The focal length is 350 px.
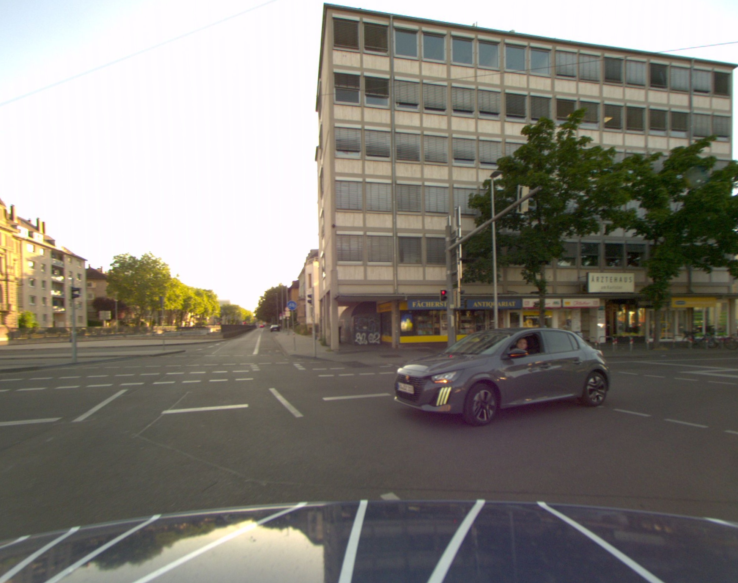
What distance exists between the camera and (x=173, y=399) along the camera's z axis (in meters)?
7.65

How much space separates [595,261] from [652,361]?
14442 millimetres

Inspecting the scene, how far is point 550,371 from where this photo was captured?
5.55 m

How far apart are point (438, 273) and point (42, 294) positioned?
69.2 metres

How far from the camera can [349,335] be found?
25527 mm

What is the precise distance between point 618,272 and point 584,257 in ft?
9.44

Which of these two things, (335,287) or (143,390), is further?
(335,287)

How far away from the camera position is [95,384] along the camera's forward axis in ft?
31.4

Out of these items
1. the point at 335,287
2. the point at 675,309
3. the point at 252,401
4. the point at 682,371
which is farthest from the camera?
the point at 675,309

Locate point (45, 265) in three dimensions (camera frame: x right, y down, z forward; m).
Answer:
(-55.42, -4.20, 59.13)

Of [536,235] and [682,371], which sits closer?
[682,371]

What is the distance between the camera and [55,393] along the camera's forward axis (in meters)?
8.38

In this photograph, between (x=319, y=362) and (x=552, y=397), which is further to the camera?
(x=319, y=362)

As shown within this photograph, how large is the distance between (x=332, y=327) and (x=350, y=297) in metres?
2.63

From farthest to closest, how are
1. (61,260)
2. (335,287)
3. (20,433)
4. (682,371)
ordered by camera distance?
(61,260) → (335,287) → (682,371) → (20,433)

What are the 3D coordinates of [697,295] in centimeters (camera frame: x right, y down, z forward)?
(2336, 37, 2498)

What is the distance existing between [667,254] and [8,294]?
7198cm

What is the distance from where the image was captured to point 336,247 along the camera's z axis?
20059 mm

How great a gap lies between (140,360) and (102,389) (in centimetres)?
857

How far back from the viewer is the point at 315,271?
44.2 m

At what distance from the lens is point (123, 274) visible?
76.8 meters

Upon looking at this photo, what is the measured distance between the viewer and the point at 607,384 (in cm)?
607

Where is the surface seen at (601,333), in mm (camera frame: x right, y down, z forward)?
(15463, 2868, 23051)
